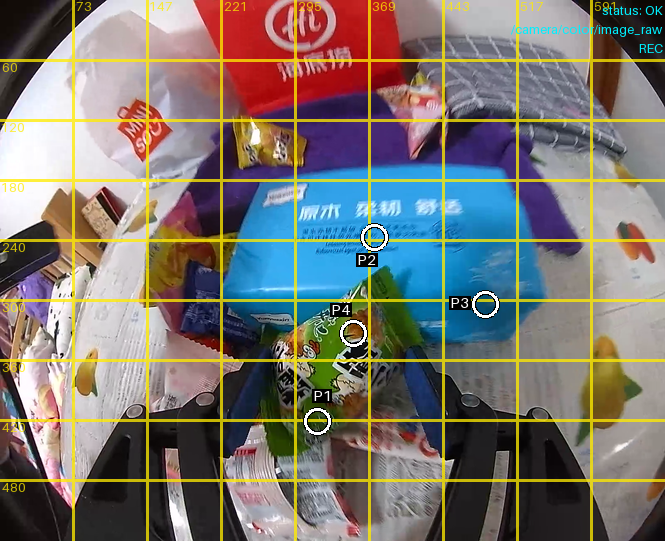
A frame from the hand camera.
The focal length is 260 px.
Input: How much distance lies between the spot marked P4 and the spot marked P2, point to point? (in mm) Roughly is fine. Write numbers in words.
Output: forty-three millimetres
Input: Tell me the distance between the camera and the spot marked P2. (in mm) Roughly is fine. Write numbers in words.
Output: one hundred eight millimetres
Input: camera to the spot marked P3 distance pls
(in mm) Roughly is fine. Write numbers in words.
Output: ninety-four millimetres
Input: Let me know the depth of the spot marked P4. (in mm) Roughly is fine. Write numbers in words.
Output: eighty-nine millimetres
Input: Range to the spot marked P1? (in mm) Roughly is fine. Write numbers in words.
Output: ninety-three millimetres
